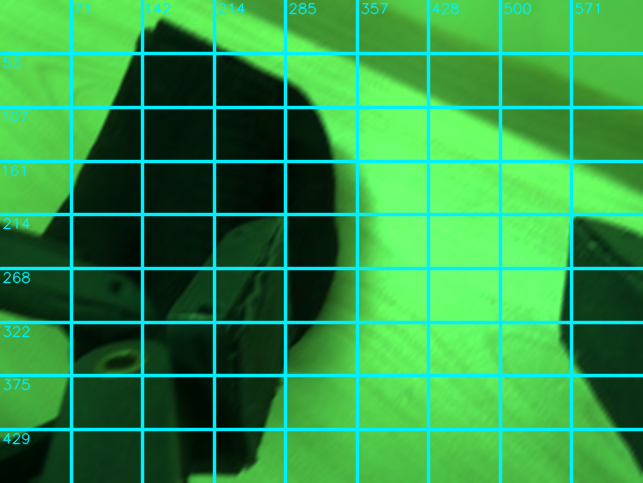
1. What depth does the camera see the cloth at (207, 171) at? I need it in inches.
6.2in
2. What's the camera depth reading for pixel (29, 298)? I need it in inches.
5.3in
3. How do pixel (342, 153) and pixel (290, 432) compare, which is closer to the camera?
Pixel (290, 432)
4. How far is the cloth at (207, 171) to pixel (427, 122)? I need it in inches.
2.7in
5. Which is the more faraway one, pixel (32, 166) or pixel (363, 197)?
Pixel (32, 166)
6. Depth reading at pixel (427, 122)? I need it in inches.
6.9in
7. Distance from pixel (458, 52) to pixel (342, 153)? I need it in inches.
2.0in
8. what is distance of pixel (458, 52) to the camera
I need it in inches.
7.1in
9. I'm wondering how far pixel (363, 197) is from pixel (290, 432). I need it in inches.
2.8in
